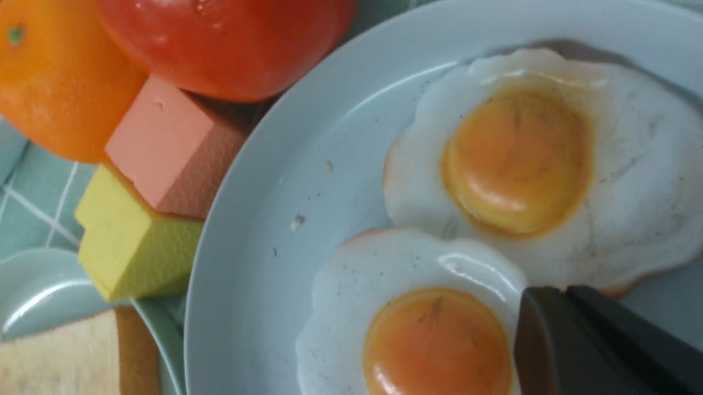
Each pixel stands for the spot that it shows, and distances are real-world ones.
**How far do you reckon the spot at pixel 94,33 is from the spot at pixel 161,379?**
12.4 cm

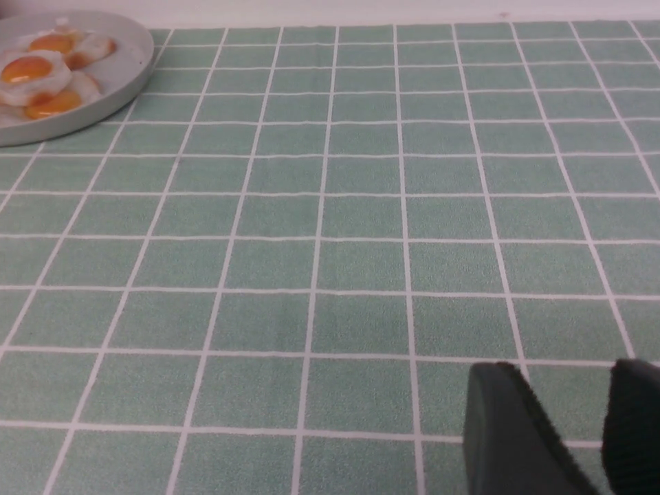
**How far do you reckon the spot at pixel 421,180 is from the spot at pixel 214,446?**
20.3 cm

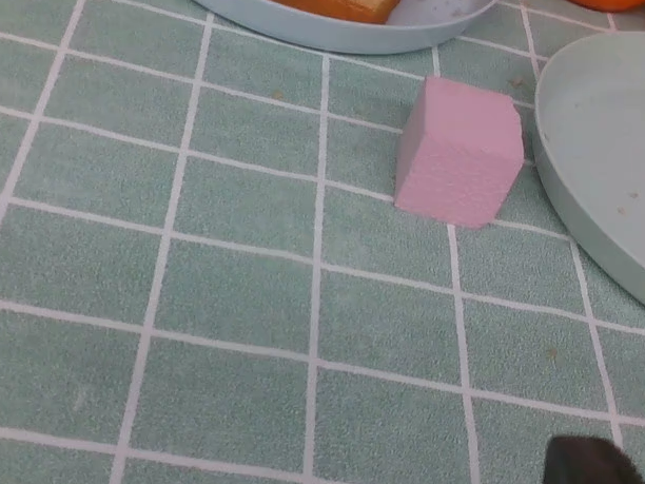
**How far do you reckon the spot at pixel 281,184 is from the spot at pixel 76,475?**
13.1 cm

